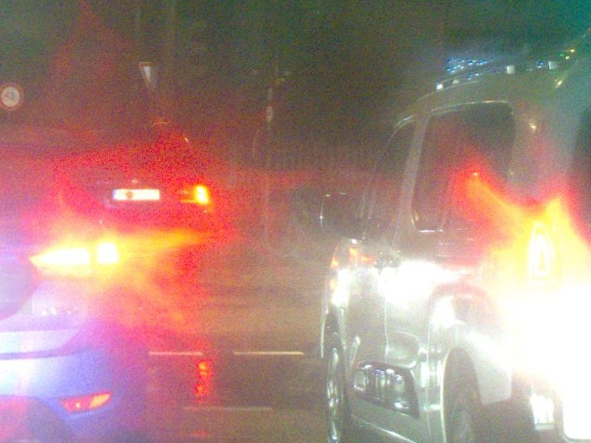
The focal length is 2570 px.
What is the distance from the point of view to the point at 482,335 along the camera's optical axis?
27.6 feet

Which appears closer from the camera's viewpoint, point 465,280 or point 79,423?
point 465,280

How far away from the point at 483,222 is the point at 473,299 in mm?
1096

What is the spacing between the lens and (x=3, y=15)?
5521 centimetres

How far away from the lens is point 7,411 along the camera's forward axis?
1013 cm

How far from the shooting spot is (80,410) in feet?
33.5

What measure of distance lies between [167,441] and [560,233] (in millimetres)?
2416

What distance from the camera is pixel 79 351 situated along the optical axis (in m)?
10.2

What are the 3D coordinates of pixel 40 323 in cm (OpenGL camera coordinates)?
(-102, -40, -1021)

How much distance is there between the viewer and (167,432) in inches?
406

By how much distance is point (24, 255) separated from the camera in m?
10.2

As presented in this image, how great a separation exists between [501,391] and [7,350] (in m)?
2.56

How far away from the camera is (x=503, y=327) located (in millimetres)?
8897

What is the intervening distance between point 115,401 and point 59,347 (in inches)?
12.5

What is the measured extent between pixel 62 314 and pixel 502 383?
7.98 ft

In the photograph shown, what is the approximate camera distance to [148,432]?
1028cm

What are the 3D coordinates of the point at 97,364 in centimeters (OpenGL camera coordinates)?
(-78, -56, -1022)

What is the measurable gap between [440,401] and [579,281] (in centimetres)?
202

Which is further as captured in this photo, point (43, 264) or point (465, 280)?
point (43, 264)

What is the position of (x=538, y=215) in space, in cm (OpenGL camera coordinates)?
(78, 2, -836)
